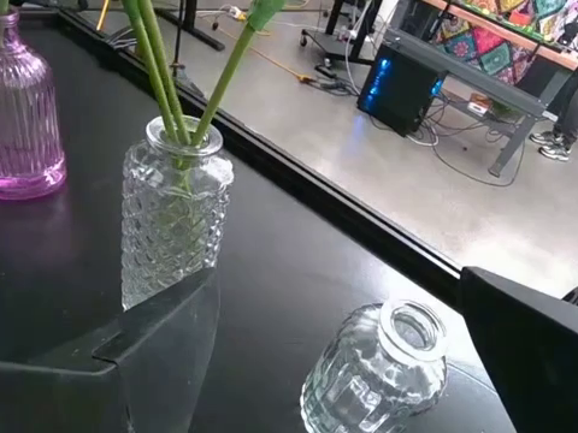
Estimate depth: the spot at (x=159, y=132).
A: 0.41 metres B: 0.27 metres C: 0.19 metres

C: 0.19 metres

Range to the spot at (x=300, y=37)?
A: 3.79 metres B: 5.71 metres

A: 3.79 metres

How far does the camera sit from the spot at (x=397, y=175)?
A: 2.35 metres B: 4.59 metres

A: 2.35 metres

How much distance separates the camera from the spot at (x=536, y=251)?
A: 2.13 metres B: 3.75 metres C: 11.57 metres D: 6.59 metres

A: 2.13 metres

is the spot at (x=349, y=333) closer than 0.1 metres to the camera
A: Yes B: No

B: No

Checking: how far is the spot at (x=300, y=37) from the spot at (x=456, y=51)?
A: 1.55 metres B: 2.29 metres C: 3.37 metres

A: 1.55 metres

camera to the spot at (x=456, y=51) longer than camera to the spot at (x=414, y=193)?
A: Yes B: No

A: Yes

